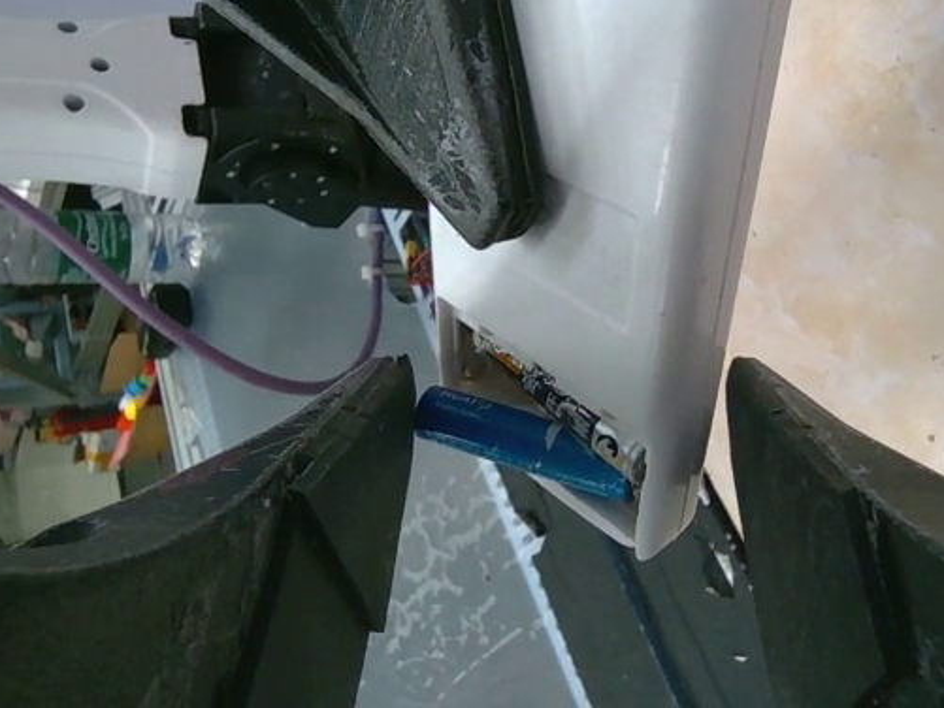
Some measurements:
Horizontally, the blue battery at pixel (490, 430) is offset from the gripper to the left.
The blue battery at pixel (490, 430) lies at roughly 5.6 inches from the camera.
